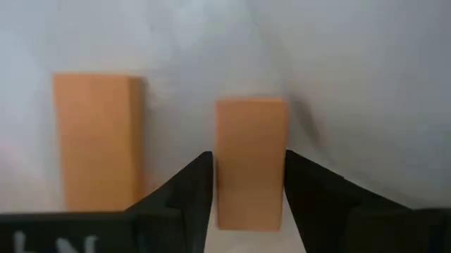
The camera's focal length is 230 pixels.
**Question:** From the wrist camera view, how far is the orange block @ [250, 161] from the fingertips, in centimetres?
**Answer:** 0.8

